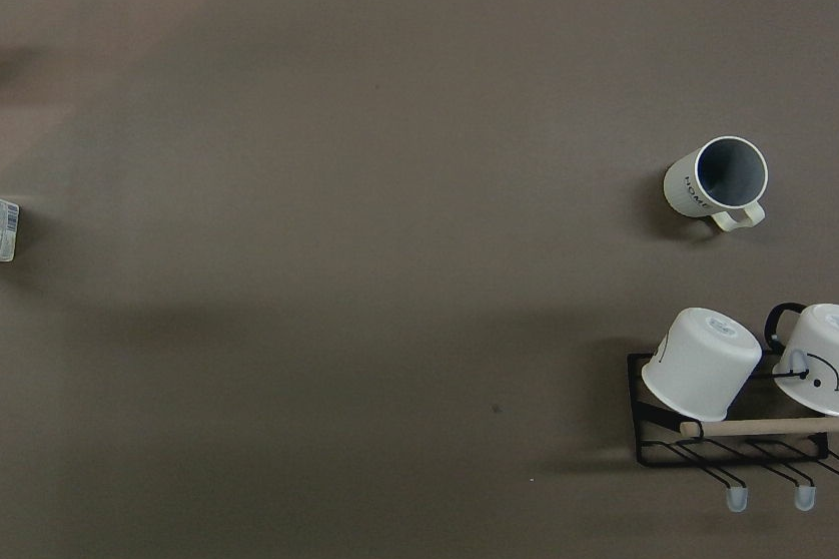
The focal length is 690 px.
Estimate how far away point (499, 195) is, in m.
0.864
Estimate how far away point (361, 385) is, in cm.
83.9
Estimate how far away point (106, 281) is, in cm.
84.8
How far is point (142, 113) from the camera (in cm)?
87.8
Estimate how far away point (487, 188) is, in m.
0.865
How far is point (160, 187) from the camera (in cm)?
86.6
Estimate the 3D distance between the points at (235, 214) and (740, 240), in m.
0.628
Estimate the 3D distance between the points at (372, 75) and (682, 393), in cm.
51.6
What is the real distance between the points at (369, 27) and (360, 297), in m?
0.347
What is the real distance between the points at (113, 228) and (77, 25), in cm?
27.1
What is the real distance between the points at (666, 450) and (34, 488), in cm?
75.5
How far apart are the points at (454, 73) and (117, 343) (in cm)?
54.0
